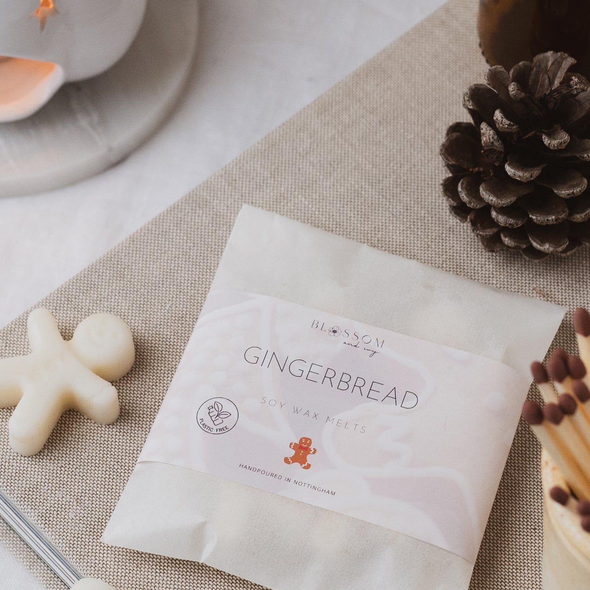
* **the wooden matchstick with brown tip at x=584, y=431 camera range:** 38.8 cm.
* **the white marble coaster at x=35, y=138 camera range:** 52.3 cm.
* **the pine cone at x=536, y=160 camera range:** 45.4 cm.
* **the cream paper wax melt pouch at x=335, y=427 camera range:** 44.3 cm.
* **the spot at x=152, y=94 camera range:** 53.0 cm.
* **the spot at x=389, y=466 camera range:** 43.7 cm.
